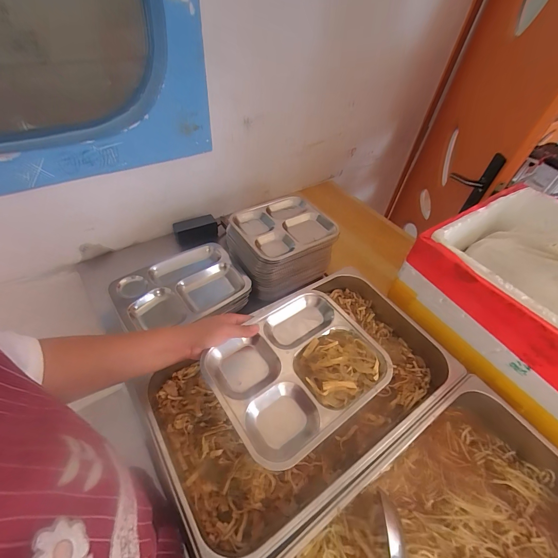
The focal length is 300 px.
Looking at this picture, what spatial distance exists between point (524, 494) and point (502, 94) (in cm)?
116.4

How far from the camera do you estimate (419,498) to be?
0.479m

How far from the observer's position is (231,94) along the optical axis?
844mm

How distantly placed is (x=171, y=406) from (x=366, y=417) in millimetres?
351

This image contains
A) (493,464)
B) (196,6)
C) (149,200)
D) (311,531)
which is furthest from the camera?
(149,200)

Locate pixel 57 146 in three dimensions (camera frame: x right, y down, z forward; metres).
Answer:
(-0.476, -0.284, 0.638)

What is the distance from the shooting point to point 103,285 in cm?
83.1

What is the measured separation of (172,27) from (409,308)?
771mm

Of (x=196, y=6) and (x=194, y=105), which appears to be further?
(x=194, y=105)

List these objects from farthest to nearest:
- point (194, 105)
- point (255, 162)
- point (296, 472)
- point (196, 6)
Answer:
point (255, 162)
point (194, 105)
point (196, 6)
point (296, 472)

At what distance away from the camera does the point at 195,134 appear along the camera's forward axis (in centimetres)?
78.8

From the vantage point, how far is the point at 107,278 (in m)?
0.844

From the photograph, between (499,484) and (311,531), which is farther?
(499,484)

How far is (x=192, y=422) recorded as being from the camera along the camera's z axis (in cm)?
49.7

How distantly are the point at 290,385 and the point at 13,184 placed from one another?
0.702 metres

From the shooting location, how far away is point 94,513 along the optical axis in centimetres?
19.8

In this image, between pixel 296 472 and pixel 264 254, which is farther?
pixel 264 254

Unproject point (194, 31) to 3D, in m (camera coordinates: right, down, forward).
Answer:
(-0.172, -0.502, 0.600)

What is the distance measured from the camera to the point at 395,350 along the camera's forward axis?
2.088 feet

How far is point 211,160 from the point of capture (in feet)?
2.868

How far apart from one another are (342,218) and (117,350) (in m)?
0.925

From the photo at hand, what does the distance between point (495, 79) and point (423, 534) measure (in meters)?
1.258

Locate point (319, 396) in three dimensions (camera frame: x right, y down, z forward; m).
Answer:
(0.058, 0.166, 0.419)
